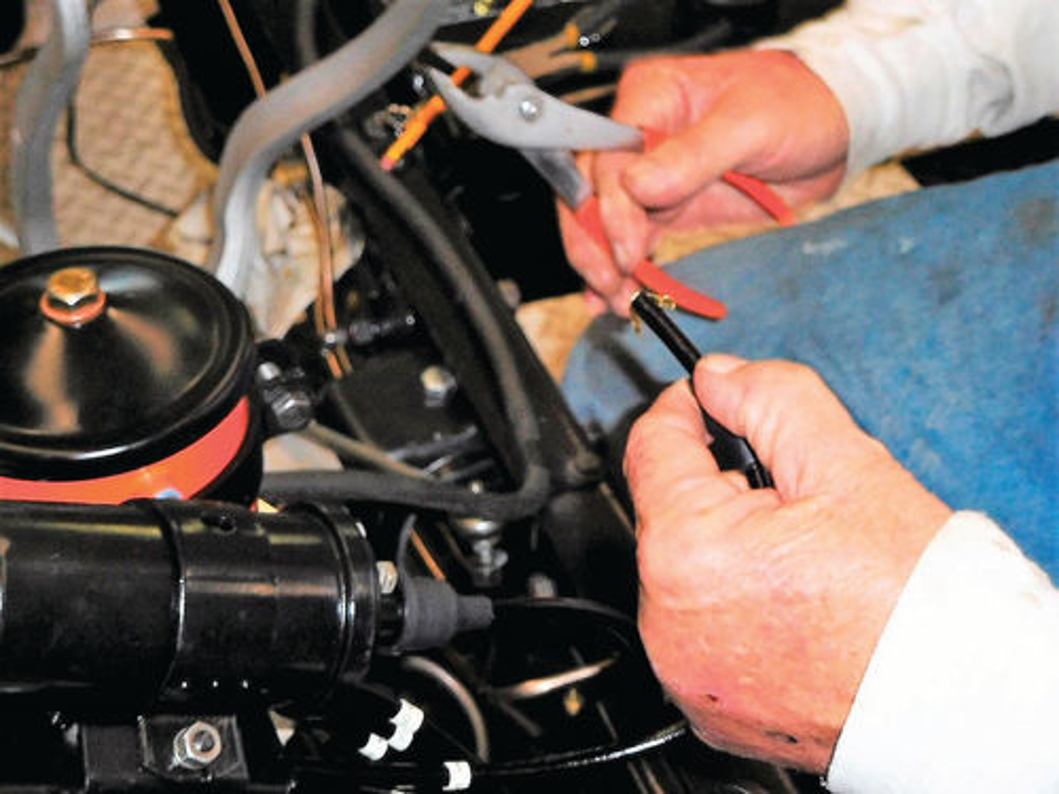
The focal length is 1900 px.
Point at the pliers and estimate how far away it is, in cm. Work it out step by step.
Location: (560, 142)
Edges: (437, 49), (725, 308)
Size in the image = √((725 − 437)² + (308 − 49)²) = 387 px
Real size ≈ 19.2 cm
Depth = focal length × real size ÷ size in the image = 1900 × 19.2 ÷ 387 = 94.3 cm
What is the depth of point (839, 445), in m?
0.767
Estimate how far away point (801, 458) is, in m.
0.771
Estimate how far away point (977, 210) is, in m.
0.976
